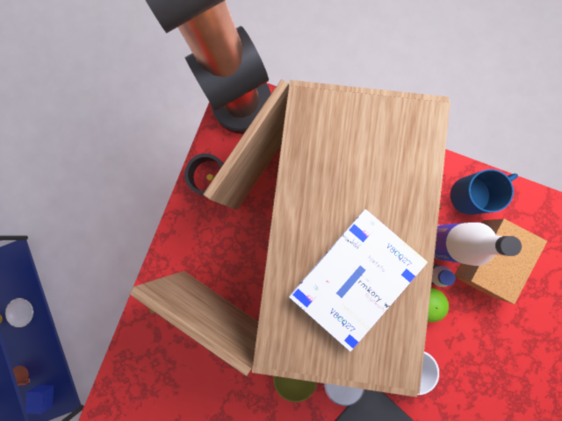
distance from camera to the mug located at [483, 192]? Give it in centimetres.
Answer: Approximately 86.7 cm.
Could you work out the distance between the mug located at [483, 192] and the bottle located at [442, 276]? Give it in centimetres.
Answer: Roughly 23.5 cm.
Which has more distance from the camera: the bottle located at [442, 276] or the book located at [357, 279]?
Answer: The bottle is further away.
Give me the depth of the spot at pixel [15, 157]. Give it in centimetres.
Answer: It's roughly 179.6 cm from the lens.
How far into the scene is the spot at pixel [377, 46], counting from the camera? Give it in centimetres.
Answer: Roughly 174.7 cm.
Need depth of the spot at pixel [299, 381] from the camera. Give it in centimetres.
Answer: The spot at pixel [299, 381] sits about 86.1 cm away.
What's the camera's distance to the spot at pixel [129, 276]? Give it in centimetres.
Answer: The spot at pixel [129, 276] sits about 173.6 cm away.
Measure the spot at pixel [267, 172] to the book located at [357, 279], straight line. Give it in centimetres.
Answer: roughly 39.8 cm
